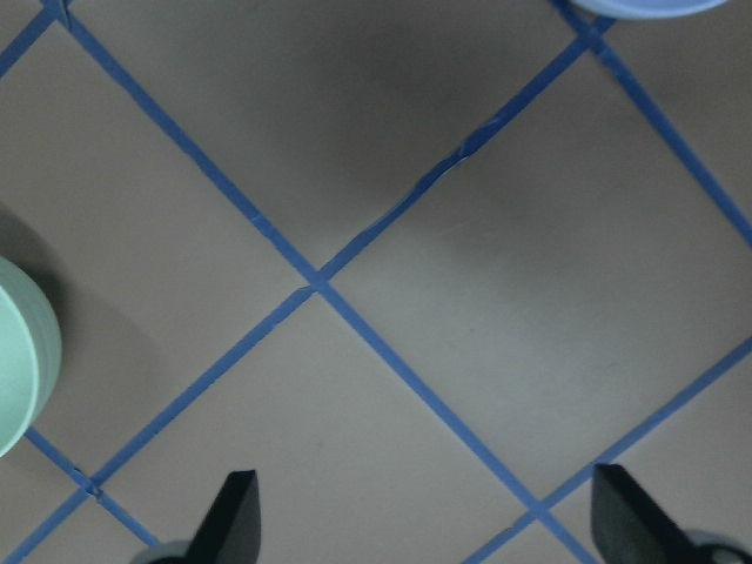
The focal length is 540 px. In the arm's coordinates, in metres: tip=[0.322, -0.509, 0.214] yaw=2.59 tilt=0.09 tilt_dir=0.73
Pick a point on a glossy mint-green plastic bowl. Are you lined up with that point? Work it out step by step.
Glossy mint-green plastic bowl: pixel (29, 331)
Going straight down, the gripper lands at: (405, 308)
Offset right in the picture: about -0.209 m
Offset up in the picture: about 0.006 m (measured in the arm's xy plane; from this camera angle, the point appears below the landing spot)
Picture right, in the arm's axes = (cos(yaw), sin(yaw)) = (cos(2.59), sin(2.59)) = (-0.852, 0.524)
Picture up, in the arm's axes = (-sin(yaw), cos(yaw)) = (-0.524, -0.852)
Move = offset right * picture right + offset up * picture up = -0.209 * (-0.852, 0.524) + 0.006 * (-0.524, -0.852) = (0.175, -0.115) m
Target = tip + move = (0.322, -0.509) + (0.175, -0.115) = (0.497, -0.624) m
Distance to move = sqrt(0.175^2 + (-0.115)^2) = 0.209 m
Lined up (within 0.02 m)? 0.209 >= 0.02, so no
